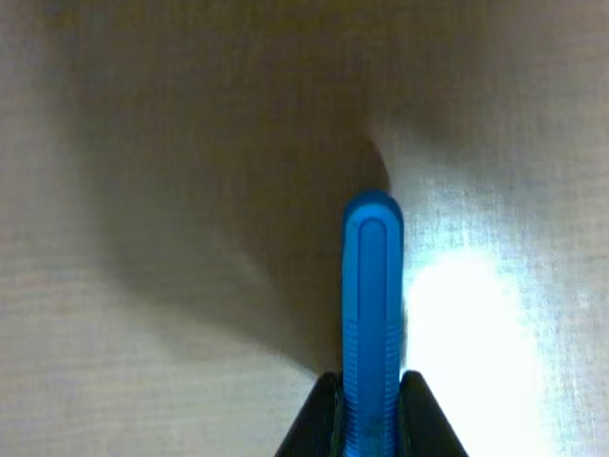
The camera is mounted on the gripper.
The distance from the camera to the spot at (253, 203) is 8.6 centimeters.
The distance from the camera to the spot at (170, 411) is 10.8 centimeters.
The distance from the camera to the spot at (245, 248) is 8.9 centimeters.
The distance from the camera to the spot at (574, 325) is 9.2 centimeters.
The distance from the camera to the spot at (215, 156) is 8.2 centimeters.
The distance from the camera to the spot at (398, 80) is 7.5 centimeters.
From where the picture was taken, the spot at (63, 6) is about 7.4 centimeters away.
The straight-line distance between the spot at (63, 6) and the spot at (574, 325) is 11.1 centimeters.
